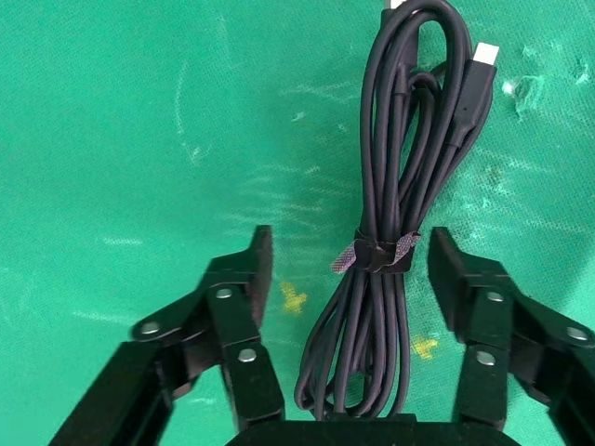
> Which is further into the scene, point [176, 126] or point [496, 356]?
Of the pair point [176, 126] and point [496, 356], the one farther out is point [176, 126].
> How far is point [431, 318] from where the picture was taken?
The camera is separated from point [431, 318] by 188 millimeters.
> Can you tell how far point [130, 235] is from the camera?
The estimated depth of point [130, 235] from the camera is 197 millimeters.
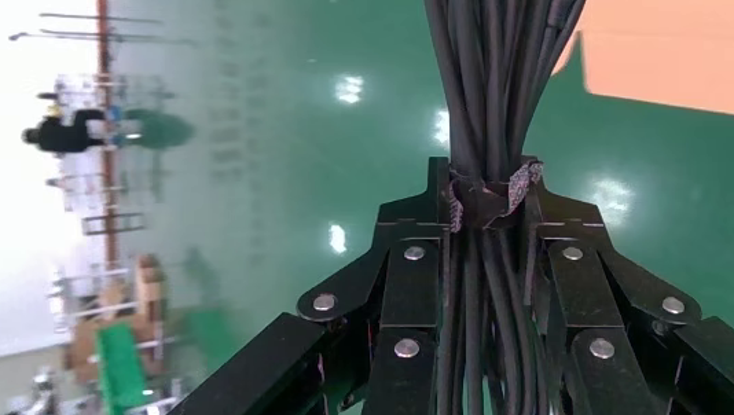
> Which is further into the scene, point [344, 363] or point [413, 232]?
Of the pair point [344, 363] and point [413, 232], the one farther out is point [413, 232].
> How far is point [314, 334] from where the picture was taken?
The camera is separated from point [314, 334] by 104 millimeters.
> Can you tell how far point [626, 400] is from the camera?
The estimated depth of point [626, 400] from the camera is 82 millimeters.
